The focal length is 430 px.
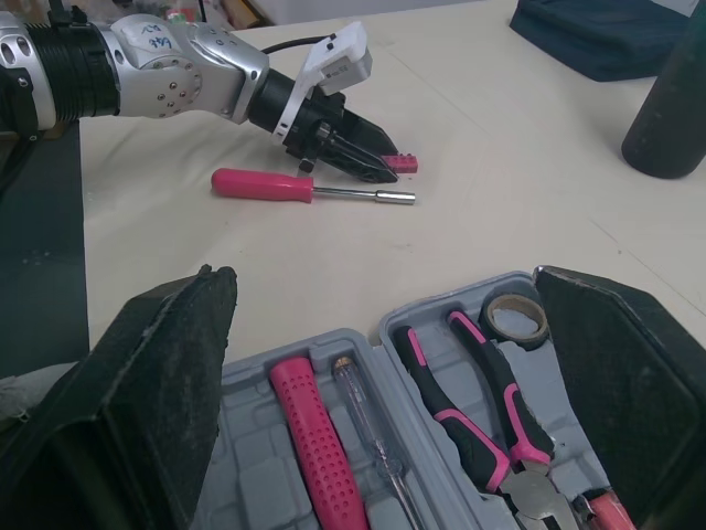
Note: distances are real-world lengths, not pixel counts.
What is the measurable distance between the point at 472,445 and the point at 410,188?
8.74 inches

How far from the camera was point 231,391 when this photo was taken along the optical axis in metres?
0.237

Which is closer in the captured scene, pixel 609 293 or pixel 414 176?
pixel 609 293

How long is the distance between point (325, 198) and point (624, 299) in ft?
0.998

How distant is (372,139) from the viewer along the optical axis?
0.386 meters

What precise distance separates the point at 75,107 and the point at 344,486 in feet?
0.930

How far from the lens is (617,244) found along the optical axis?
33.3 centimetres

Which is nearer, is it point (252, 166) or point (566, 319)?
point (566, 319)

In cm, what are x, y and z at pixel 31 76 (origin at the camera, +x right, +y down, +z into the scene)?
(-19.2, -11.4, 25.7)

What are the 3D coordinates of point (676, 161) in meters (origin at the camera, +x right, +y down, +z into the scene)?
(0.303, -0.099, 0.403)

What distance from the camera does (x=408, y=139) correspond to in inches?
16.79

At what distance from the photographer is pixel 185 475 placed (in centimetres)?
6.6

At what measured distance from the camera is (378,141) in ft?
1.276

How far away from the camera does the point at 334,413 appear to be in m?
0.231

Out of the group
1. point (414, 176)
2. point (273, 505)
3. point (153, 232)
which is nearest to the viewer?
point (273, 505)

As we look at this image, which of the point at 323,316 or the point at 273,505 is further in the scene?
the point at 323,316

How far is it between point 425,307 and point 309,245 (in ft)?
0.330

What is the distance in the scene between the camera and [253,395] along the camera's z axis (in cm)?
23.7

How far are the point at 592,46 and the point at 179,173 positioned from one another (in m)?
0.528

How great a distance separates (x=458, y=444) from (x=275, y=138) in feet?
0.874

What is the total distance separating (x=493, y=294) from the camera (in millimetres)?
288

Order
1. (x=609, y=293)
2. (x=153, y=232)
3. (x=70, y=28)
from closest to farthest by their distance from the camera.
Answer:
(x=609, y=293)
(x=70, y=28)
(x=153, y=232)

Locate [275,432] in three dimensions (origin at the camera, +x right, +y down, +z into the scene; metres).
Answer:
(-0.040, 0.084, 0.223)
